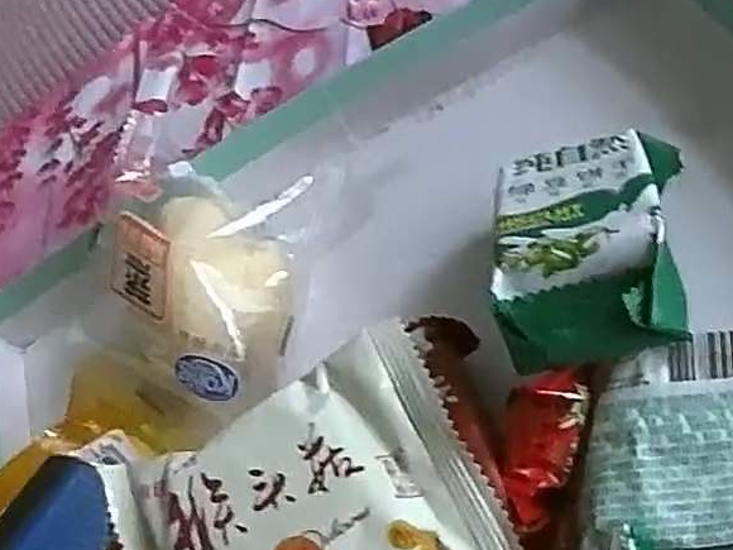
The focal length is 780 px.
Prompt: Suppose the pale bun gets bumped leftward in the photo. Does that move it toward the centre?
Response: no

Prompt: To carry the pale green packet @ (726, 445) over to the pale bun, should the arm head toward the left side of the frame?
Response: yes

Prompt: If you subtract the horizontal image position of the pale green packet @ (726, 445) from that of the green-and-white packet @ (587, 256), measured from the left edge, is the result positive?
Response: no

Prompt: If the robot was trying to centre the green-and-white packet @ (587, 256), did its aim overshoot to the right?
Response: no

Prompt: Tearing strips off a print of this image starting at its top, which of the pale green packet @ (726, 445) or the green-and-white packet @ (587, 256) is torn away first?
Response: the green-and-white packet

